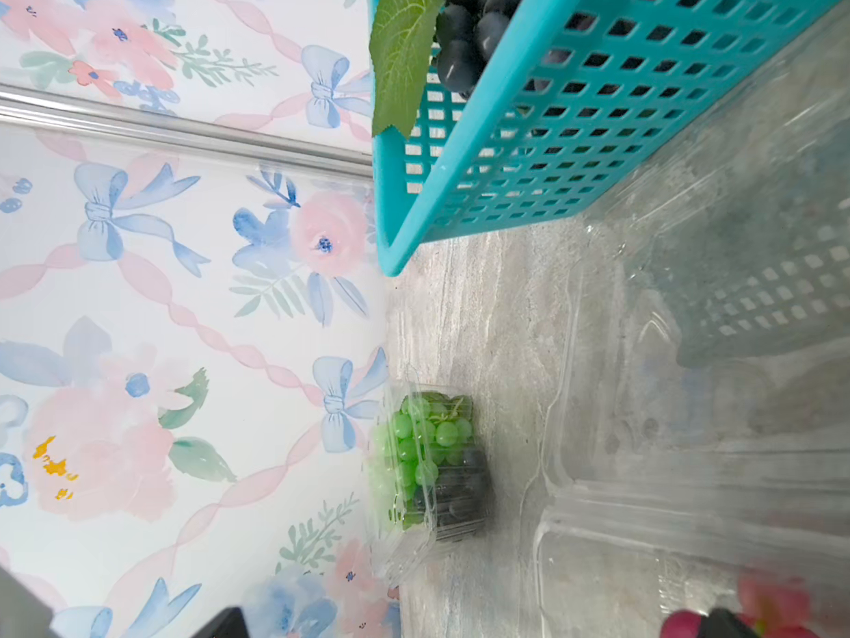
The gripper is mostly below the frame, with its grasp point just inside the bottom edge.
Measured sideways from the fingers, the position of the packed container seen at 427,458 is 5.8 cm to the left.
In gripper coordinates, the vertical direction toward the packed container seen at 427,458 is down.
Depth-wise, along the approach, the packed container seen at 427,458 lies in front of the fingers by 25.8 cm.
